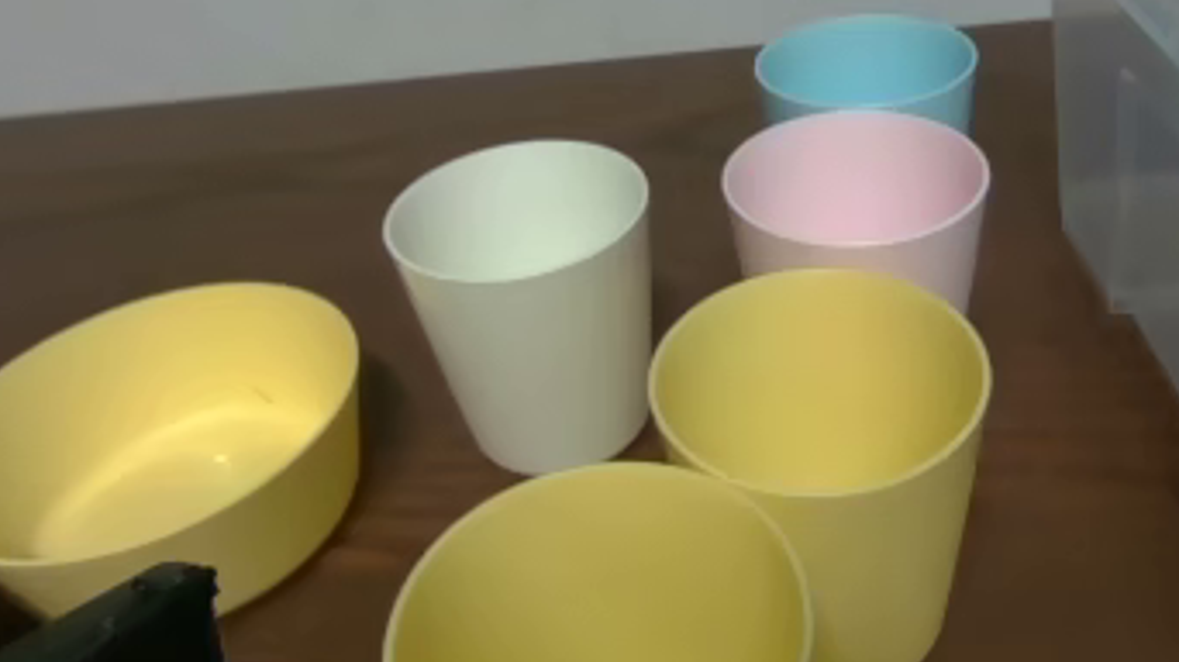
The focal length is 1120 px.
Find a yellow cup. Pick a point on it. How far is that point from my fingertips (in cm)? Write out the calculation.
Where the fingertips would meet: pixel (725, 616), depth ≈ 9.5 cm
Yellow cup: pixel (822, 367), depth ≈ 29.3 cm
Ahead = object depth − fingertip depth = 29.3 − 9.5 = 19.8 cm
Right of the fingertips ≈ 2.3 cm
Down from the fingertips ≈ 0.5 cm
Total distance = √(ahead² + right² + down²) = √(19.8² + 2.3² + 0.5²) = 19.9 cm
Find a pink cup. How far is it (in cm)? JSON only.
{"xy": [853, 184], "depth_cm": 35.6}
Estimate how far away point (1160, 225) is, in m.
0.346
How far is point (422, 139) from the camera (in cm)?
55.6
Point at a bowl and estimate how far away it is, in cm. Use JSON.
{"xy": [149, 446], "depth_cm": 37.0}
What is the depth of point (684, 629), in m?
0.243
